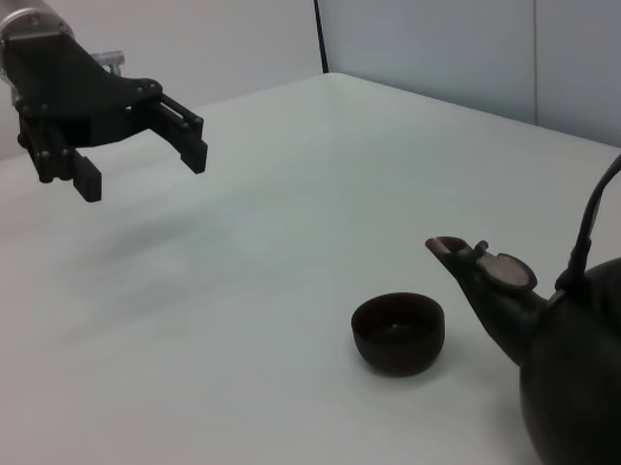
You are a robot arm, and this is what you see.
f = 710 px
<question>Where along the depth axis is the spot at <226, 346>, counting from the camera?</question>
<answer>437 millimetres.</answer>
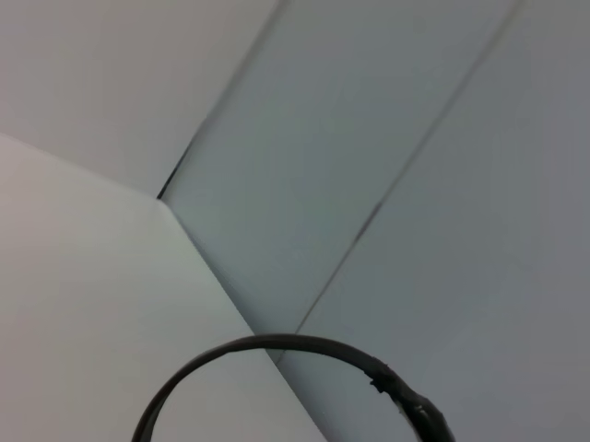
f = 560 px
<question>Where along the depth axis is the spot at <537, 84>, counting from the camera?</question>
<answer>468 millimetres.</answer>
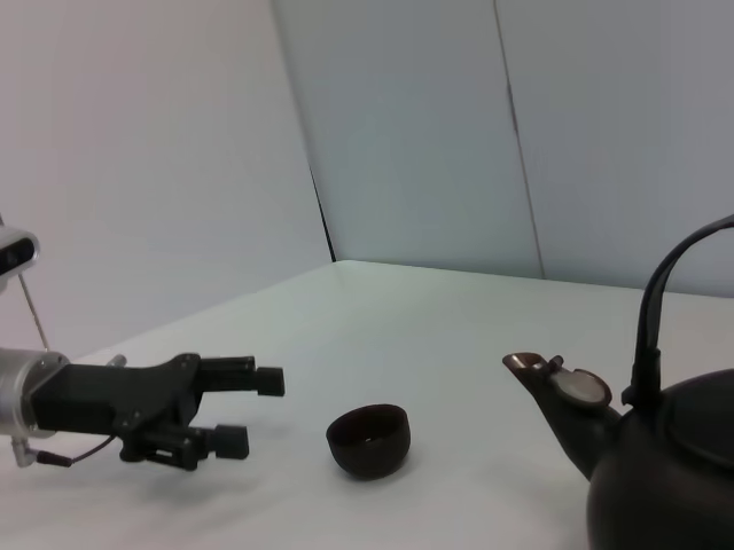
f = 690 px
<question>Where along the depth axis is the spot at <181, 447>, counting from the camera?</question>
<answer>397 millimetres.</answer>
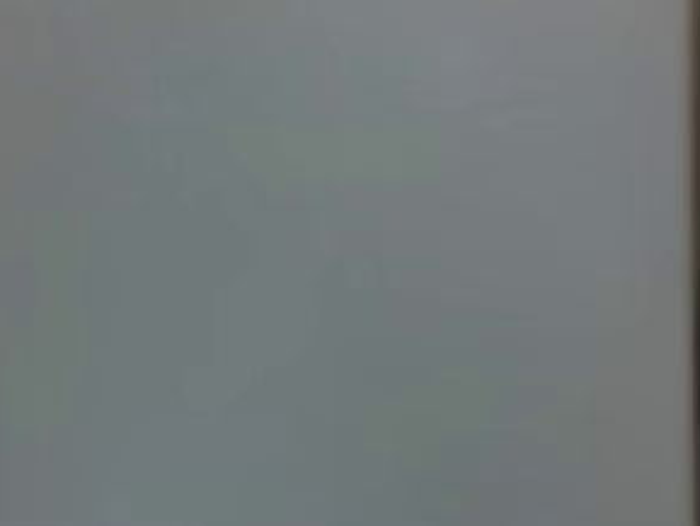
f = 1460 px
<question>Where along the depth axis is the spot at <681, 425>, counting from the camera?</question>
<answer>432 millimetres.</answer>
